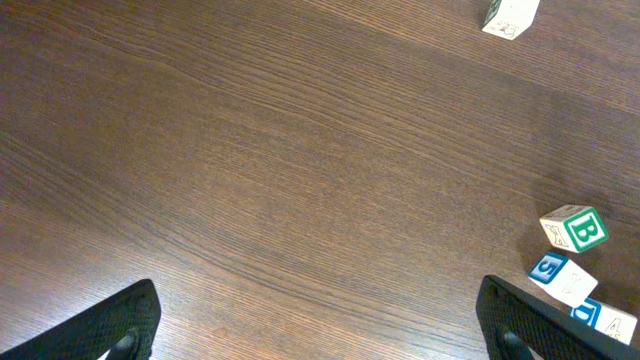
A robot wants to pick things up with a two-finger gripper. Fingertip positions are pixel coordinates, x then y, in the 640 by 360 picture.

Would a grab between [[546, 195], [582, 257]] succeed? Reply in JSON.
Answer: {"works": true}

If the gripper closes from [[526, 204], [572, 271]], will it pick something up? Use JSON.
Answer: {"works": false, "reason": "blocked"}

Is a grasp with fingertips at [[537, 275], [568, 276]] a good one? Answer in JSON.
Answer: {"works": false, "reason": "too_narrow"}

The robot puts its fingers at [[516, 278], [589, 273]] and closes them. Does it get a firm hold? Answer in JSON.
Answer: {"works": true}

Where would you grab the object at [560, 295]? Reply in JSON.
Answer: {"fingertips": [[516, 286], [585, 258]]}

